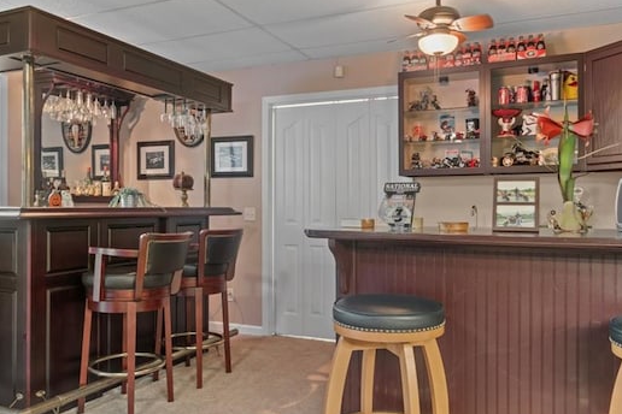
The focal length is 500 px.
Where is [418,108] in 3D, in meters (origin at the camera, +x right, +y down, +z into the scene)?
(0.85, -0.77, 3.89)

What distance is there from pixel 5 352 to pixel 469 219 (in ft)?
10.4

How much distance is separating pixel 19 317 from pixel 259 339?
7.15 ft

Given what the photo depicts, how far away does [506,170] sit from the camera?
11.6 feet

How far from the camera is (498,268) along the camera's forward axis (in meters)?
2.02

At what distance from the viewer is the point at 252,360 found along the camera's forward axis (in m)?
3.75

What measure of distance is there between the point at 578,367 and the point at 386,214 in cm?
98

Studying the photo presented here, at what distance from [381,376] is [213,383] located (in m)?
1.45

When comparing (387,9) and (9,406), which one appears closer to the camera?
(9,406)

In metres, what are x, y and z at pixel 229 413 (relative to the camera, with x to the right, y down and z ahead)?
(-0.45, 1.14, 2.73)

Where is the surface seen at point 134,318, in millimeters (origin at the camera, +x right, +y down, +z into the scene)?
(-933, 590, 2638)

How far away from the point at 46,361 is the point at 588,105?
3.70 m

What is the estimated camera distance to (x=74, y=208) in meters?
2.78

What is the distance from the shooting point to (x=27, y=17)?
101 inches

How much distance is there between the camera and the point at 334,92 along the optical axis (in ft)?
14.3

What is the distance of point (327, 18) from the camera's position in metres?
3.44

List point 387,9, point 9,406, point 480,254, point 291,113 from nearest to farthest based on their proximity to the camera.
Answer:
point 480,254, point 9,406, point 387,9, point 291,113

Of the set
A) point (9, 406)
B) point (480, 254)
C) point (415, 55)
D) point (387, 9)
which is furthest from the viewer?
point (415, 55)

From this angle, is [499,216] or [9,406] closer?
[499,216]

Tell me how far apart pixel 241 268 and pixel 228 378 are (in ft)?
4.86

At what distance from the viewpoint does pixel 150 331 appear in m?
3.48

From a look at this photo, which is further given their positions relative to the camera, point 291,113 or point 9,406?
point 291,113

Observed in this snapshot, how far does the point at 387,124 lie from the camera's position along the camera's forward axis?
4.20m
